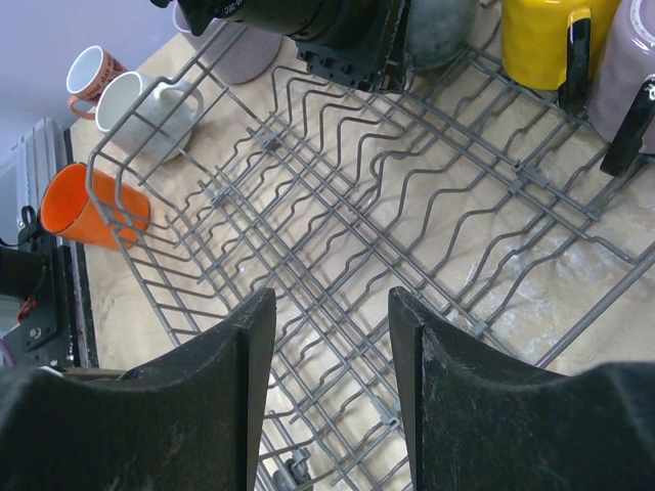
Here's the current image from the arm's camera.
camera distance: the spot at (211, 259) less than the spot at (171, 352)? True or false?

False

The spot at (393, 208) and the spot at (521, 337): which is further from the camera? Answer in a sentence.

When the spot at (393, 208) and the spot at (521, 337) are compared by camera distance, the farther is the spot at (393, 208).

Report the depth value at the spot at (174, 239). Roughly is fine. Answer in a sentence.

From the lens, the spot at (174, 239) is about 19 inches away.

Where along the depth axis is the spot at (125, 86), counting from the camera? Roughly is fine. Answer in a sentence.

The range from the camera to the spot at (125, 86) is 19 inches.

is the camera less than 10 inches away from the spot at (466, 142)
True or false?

False

